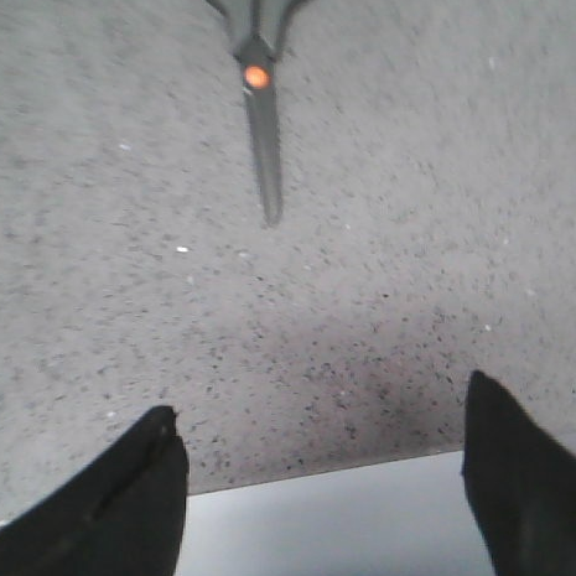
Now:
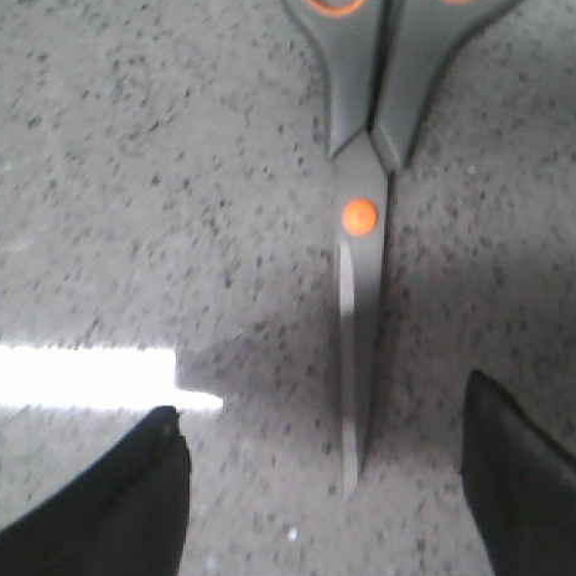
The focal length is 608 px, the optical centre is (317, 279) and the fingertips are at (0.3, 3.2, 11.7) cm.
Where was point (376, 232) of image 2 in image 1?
[268, 87]
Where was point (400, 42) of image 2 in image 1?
out of view
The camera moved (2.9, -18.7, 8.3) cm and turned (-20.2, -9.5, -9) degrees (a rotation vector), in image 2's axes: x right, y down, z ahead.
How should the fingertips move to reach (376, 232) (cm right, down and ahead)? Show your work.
Match in image 1: (268, 87)
Lens distortion: small
With the camera's turn undone = (268, 87) rotated by (20.2, 9.5, 9) degrees = (427, -191)
Shift in y = -191 - 232 = -423 px
Pixels from centre = -191 - 279 = -470 px
Depth = (focal length · move down - pixels from centre · move ahead) / shift = (608 · (-18.7) - (-470) · 8.3) / (-423) = (-11369.6 - (-3901)) / (-423) = -7468.6 / (-423) = 17.7 cm
Right of the camera = (x - centre x) · depth / focal length = (376 - 317) · 17.7 / 608 = 1.7 cm
Down from the camera = (y - centre y) · depth / focal length = (232 - 279) · 17.7 / 608 = -1.4 cm
From the fingertips = (right, down, depth) - fingertips = (1.7, -1.4, 17.7) - (0.3, 3.2, 11.7) = (1.4, -4.6, 6.0) cm
Between the fingers? no
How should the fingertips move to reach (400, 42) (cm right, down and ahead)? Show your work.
Match in image 1: out of view, so can't triangulate
Depth ≈ 17.2 cm
Right of the camera = (x - centre x) · depth / focal length = (400 - 317) · 17.2 / 608 = 2.3 cm
Down from the camera = (y - centre y) · depth / focal length = (42 - 279) · 17.2 / 608 = -6.7 cm
From the fingertips = (right, down, depth) - fingertips = (2.3, -6.7, 17.2) - (0.3, 3.2, 11.7) = (2.0, -9.9, 5.5) cm
Between the fingers? no
